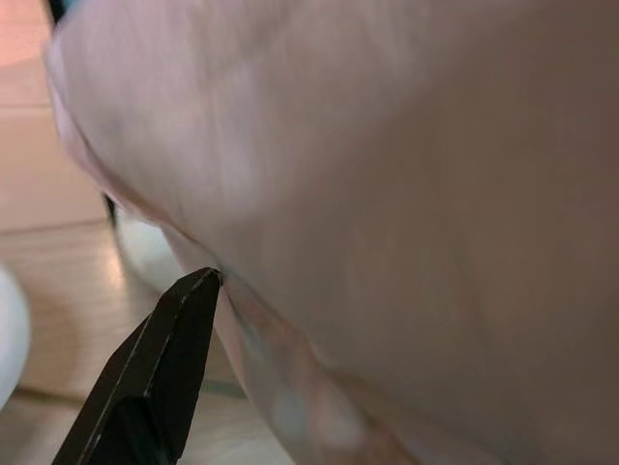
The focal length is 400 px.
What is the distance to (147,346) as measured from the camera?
3.05 inches

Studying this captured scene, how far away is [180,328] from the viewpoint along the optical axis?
8.5 cm

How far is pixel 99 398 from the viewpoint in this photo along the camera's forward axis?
0.224ft
